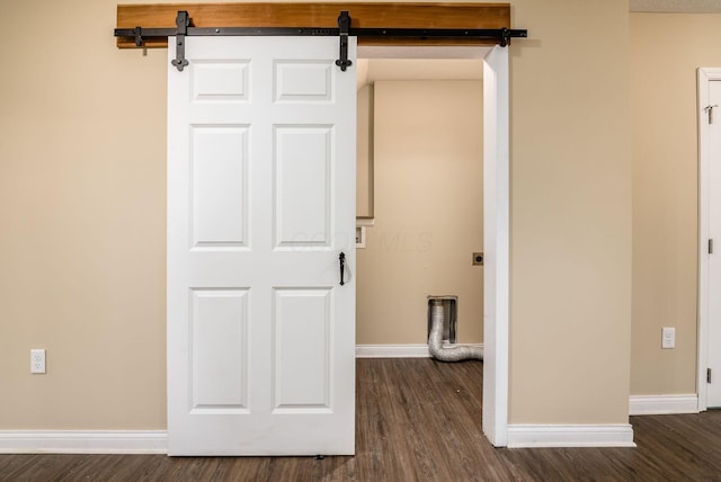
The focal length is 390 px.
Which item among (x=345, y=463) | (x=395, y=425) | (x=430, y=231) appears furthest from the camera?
(x=430, y=231)

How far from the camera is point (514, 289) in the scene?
2.02 meters

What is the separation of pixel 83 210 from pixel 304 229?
44.6 inches

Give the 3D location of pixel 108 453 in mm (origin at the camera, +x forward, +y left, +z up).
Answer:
(1963, 1274, -1074)

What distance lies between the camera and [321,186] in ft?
6.38

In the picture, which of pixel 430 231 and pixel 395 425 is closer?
pixel 395 425

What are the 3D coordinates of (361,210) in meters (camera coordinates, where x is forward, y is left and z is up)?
(3.64, -0.01, 0.29)

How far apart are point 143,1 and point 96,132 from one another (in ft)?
2.32

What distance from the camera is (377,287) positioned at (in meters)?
3.61

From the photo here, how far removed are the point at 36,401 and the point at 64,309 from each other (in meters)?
0.49

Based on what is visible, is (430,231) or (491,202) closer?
(491,202)

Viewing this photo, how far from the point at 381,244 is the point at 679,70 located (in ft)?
7.97

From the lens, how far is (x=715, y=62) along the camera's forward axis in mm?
2428

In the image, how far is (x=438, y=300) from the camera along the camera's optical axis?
12.0 feet

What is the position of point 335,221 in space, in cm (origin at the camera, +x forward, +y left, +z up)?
(194, 13, 10)

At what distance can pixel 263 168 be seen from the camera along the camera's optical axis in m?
1.93

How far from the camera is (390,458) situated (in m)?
1.92

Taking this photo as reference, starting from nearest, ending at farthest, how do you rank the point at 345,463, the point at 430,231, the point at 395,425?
the point at 345,463 < the point at 395,425 < the point at 430,231

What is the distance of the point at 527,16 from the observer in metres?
2.01

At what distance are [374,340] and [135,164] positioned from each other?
2.45m

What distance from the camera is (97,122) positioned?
1.97m

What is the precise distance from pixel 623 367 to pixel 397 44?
2.06 m

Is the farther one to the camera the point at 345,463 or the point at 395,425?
the point at 395,425
